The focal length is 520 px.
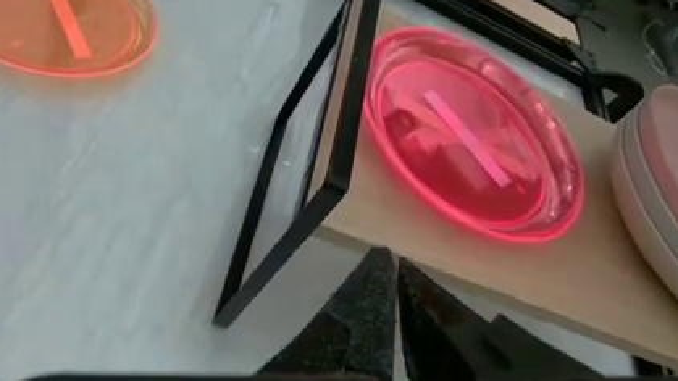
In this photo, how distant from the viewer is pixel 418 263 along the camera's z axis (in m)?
0.251

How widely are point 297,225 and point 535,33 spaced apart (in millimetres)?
632

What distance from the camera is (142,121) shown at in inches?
15.72

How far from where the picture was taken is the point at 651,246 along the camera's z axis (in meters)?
0.304

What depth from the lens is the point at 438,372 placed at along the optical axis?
2.94 inches

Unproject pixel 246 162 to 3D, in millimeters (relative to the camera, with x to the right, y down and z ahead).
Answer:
(-75, -23, 421)

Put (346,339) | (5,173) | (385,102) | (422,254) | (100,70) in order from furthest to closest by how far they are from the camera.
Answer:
(100,70) → (5,173) → (385,102) → (422,254) → (346,339)

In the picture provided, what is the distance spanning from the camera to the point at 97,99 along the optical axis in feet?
1.285

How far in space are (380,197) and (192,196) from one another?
0.583 feet

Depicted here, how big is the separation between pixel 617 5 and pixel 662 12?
42.3 centimetres

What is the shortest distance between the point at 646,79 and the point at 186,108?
3.051 meters

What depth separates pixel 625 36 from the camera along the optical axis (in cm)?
303.9

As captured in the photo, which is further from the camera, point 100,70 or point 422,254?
point 100,70

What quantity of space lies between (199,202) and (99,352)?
12.3cm

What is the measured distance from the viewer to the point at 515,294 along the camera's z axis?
10.44 inches

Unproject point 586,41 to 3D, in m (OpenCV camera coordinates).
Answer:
(1.322, -0.798, 2.782)

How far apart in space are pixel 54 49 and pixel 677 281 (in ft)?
1.468

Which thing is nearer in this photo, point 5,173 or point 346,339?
point 346,339

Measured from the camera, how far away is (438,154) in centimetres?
29.3

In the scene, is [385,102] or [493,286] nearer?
[493,286]

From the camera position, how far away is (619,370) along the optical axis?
47.4 cm

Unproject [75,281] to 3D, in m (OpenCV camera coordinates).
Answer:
(-0.161, 0.055, 0.317)

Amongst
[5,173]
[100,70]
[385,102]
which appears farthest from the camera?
[100,70]
